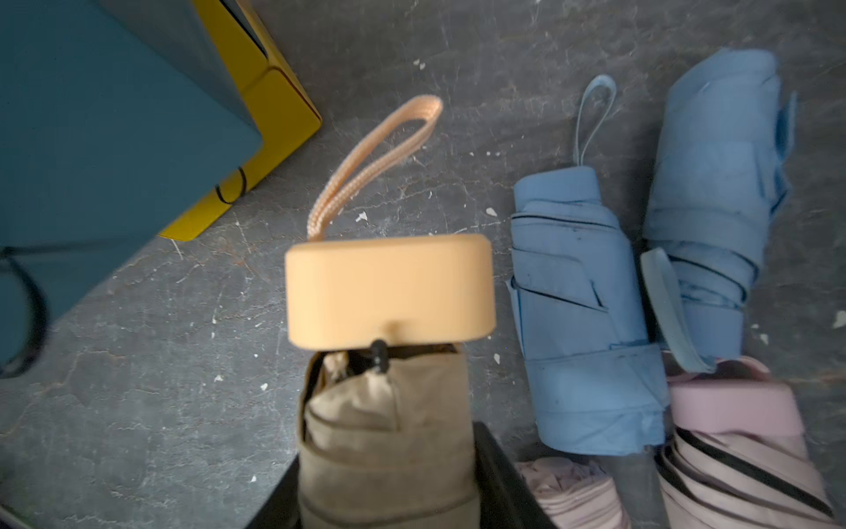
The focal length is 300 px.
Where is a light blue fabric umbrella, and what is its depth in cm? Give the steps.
Pixel: (721, 186)
Edge pixels: (686, 370), (745, 51)
Size in the image = sqrt((745 - 686)**2 + (370 - 51)**2) = 324 px
Actual size ~ 16.4 cm
Distance = focal length * actual size / size in the image = 300 * 16.4 / 324 = 15.2 cm
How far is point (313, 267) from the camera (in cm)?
6.4
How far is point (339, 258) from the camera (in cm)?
6.4
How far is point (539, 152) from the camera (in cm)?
23.3
